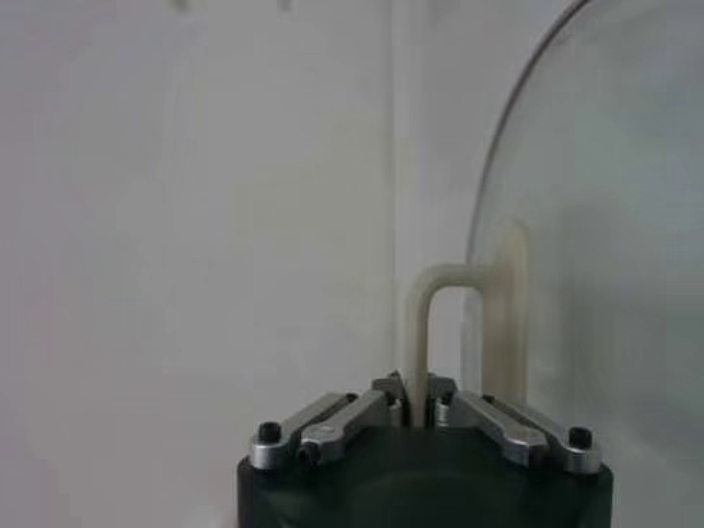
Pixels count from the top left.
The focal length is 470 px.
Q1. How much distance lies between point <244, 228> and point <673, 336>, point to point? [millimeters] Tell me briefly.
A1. Estimated: 444 millimetres.

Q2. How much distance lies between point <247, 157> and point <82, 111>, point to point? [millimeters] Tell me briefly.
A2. Estimated: 170 millimetres.

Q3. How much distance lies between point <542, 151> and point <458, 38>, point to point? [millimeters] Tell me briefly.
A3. Estimated: 149 millimetres.

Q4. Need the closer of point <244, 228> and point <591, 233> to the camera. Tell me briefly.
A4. Should be point <591, 233>.

